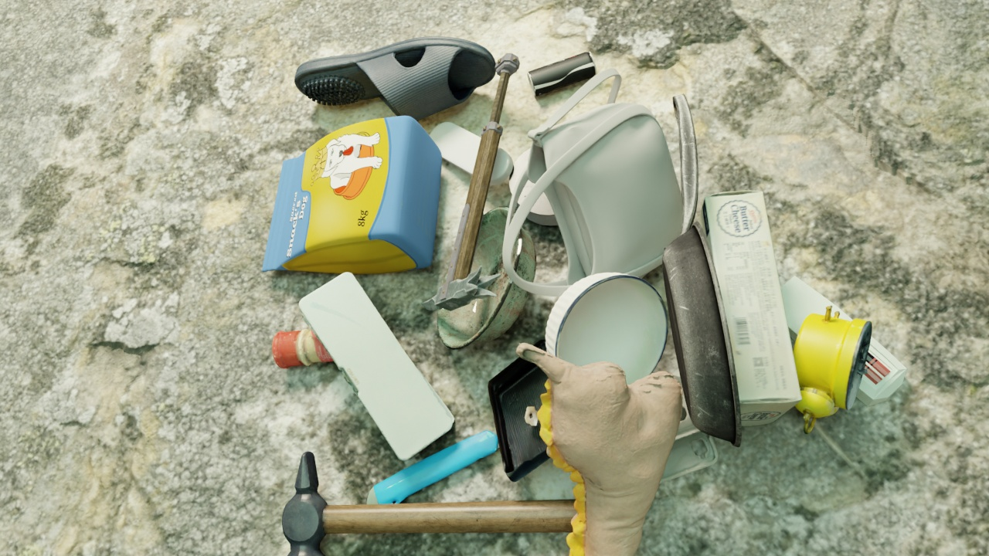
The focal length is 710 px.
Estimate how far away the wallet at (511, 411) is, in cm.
69.1
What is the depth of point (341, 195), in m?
0.77
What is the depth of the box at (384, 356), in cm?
73.1
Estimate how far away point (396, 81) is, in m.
0.83
